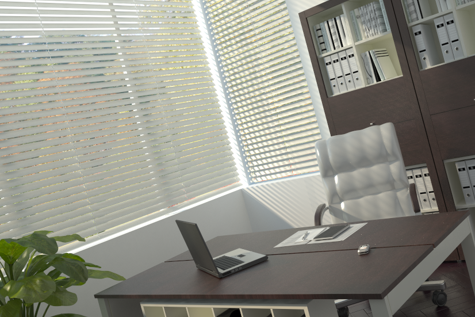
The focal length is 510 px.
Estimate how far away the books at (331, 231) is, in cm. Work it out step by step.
Edges: (313, 240), (350, 224)
Physical span: about 21.2 cm
Apparent span = sqrt((350 - 313)^2 + (240 - 224)^2) = 40 px
Distance from the camera = focal length * physical span / apparent span = 510 * 21.2 / 40 = 270.3 cm
